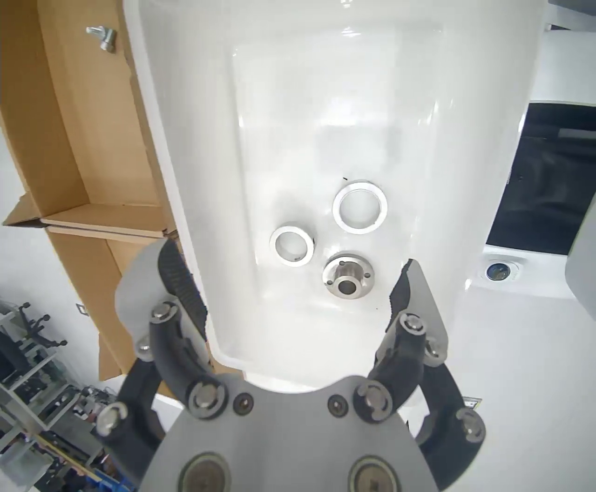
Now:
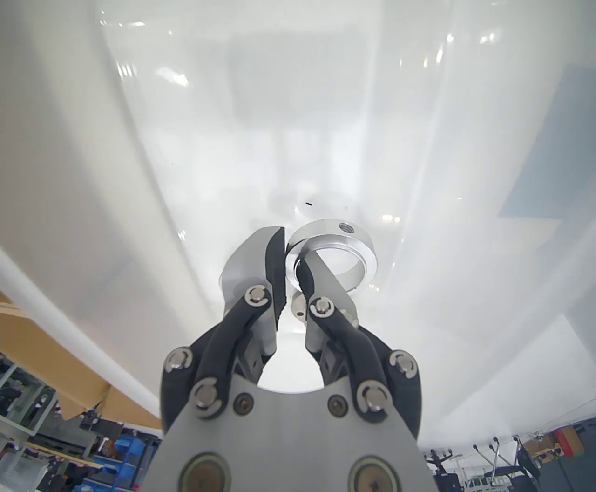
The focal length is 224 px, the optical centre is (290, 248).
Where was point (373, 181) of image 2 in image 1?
[395, 162]
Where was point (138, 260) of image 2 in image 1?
[213, 222]
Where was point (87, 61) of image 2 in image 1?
[219, 78]
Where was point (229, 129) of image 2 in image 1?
[298, 122]
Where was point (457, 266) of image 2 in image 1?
[472, 245]
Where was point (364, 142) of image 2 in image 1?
[388, 132]
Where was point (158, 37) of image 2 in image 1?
[265, 66]
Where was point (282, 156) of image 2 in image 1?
[330, 141]
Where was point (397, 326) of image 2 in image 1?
hidden
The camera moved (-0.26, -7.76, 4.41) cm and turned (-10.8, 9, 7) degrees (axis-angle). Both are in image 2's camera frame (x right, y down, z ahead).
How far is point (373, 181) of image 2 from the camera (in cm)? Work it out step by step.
Same point in image 1: (395, 162)
Lens distortion: small
Corrected for the turn = (395, 162) rotated by (10.8, -9, -7) degrees = (349, 105)
Shift in y = 105 − 181 = -76 px
Pixels from centre = 105 − 248 = -143 px
Depth = (focal length × move down − pixels from centre × move ahead) ÷ shift = (224 × (-7.76) − (-143) × 4.41) ÷ (-76) = (-1738.24 − (-630.63)) ÷ (-76) = -1107.61 ÷ (-76) = 14.6 cm
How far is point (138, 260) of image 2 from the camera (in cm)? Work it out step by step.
Same point in image 1: (213, 222)
Lens distortion: small
Corrected for the turn = (213, 222) rotated by (10.8, -9, -7) degrees = (161, 187)
Shift in y = 187 − 260 = -73 px
Pixels from centre = 187 − 248 = -61 px
Depth = (focal length × move down − pixels from centre × move ahead) ÷ shift = (224 × (-7.76) − (-61) × 4.41) ÷ (-73) = (-1738.24 − (-269.01)) ÷ (-73) = -1469.23 ÷ (-73) = 20.1 cm
